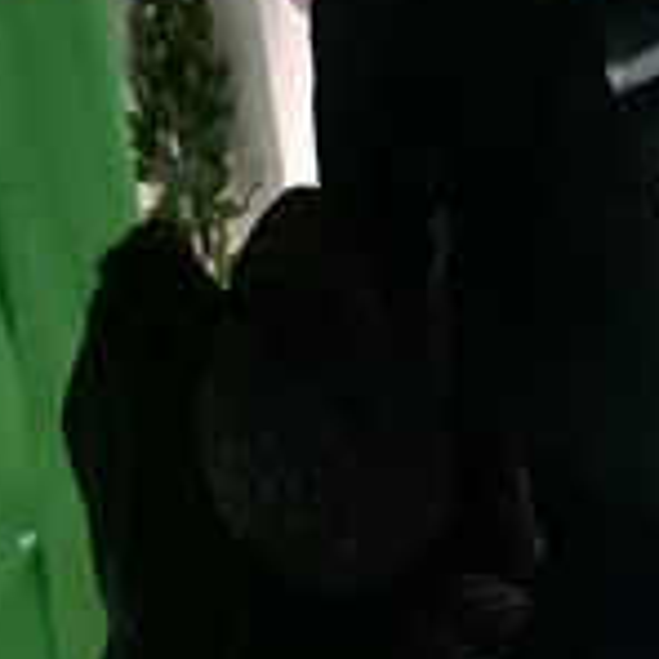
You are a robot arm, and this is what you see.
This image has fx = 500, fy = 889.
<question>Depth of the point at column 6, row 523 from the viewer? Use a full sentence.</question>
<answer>The estimated depth of the point at column 6, row 523 from the camera is 1.142 m.</answer>
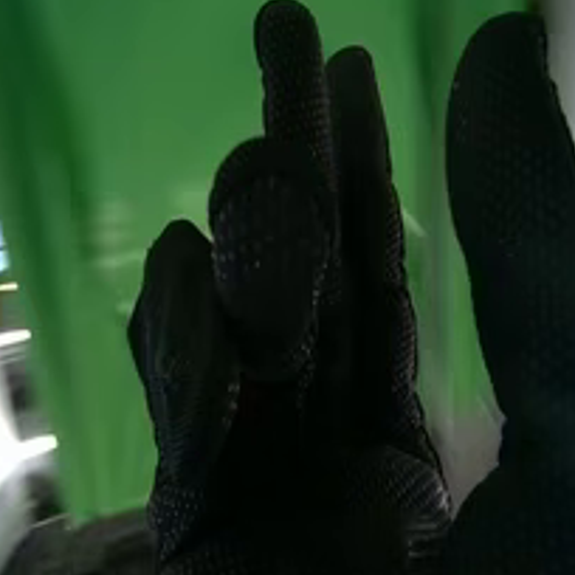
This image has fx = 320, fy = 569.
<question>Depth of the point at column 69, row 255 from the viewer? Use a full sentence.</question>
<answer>The estimated depth of the point at column 69, row 255 from the camera is 1.028 m.</answer>
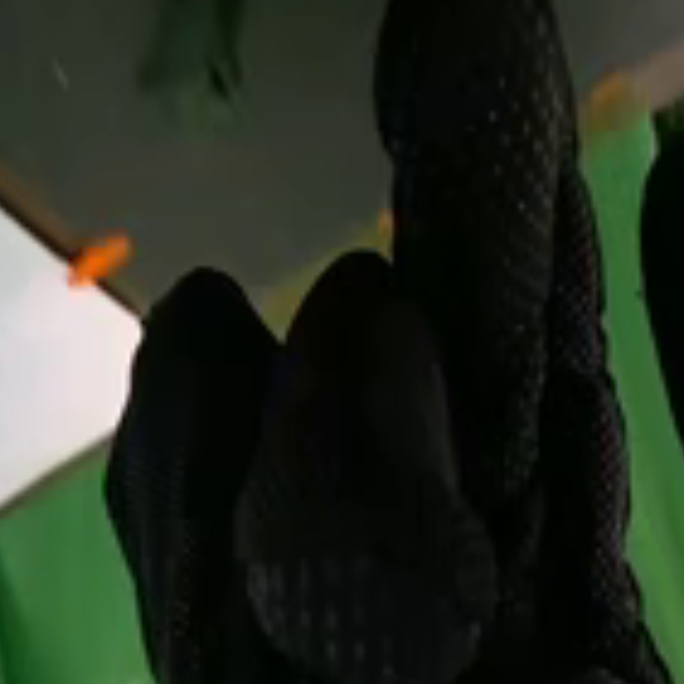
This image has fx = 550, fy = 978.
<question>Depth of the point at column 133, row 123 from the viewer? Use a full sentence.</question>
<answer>The estimated depth of the point at column 133, row 123 from the camera is 0.147 m.</answer>
